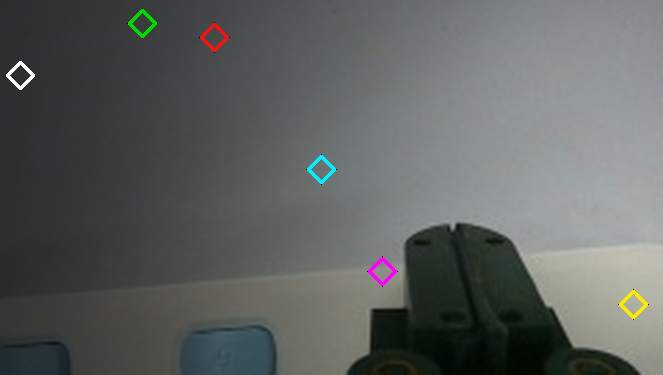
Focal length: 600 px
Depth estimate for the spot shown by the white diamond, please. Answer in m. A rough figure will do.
0.18 m

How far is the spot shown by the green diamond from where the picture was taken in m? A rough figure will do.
0.18 m

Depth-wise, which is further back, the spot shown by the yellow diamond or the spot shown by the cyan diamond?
the spot shown by the cyan diamond

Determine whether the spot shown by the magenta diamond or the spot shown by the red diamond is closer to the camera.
the spot shown by the magenta diamond

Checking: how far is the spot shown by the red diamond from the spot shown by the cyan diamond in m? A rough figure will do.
0.05 m

